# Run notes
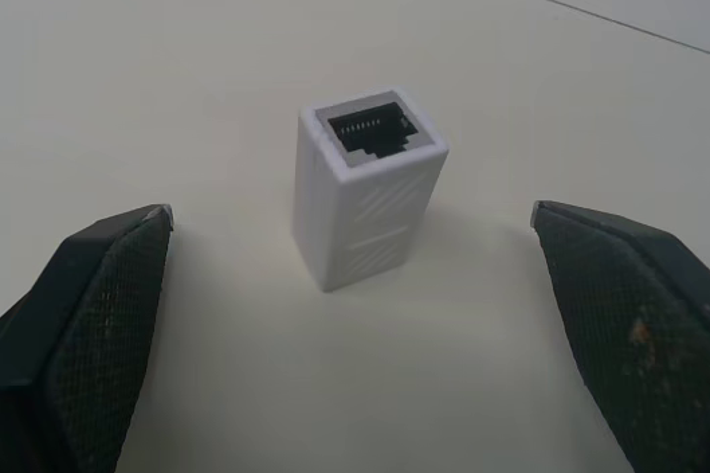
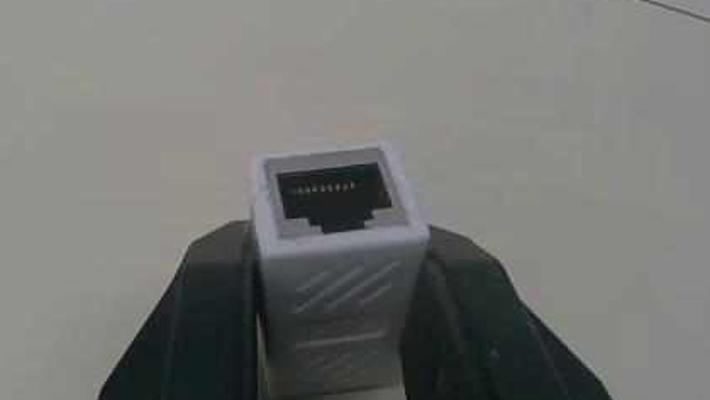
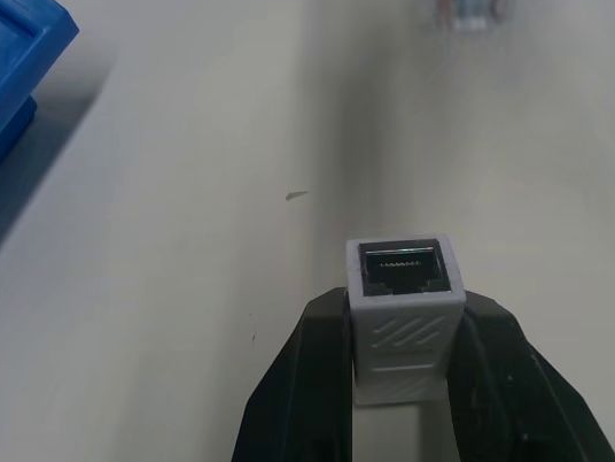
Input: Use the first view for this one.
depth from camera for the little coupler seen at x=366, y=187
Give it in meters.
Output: 0.085 metres.
